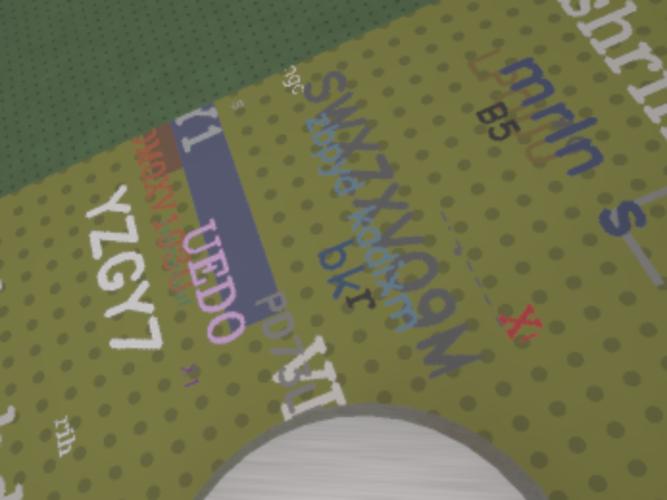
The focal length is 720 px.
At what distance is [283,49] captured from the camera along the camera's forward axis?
1.597 meters

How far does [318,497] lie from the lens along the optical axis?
140 mm

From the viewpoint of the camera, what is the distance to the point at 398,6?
1.575 metres

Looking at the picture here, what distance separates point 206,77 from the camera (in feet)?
5.286

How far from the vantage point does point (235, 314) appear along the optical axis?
0.205 metres

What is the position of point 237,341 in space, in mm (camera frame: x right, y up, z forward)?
(-27, -26, 201)

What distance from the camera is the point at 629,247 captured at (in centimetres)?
18.8

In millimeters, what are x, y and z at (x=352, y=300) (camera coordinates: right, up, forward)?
(5, -14, 199)

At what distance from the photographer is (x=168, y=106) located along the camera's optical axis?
5.238ft

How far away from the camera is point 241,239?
0.714 feet

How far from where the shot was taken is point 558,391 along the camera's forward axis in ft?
0.572
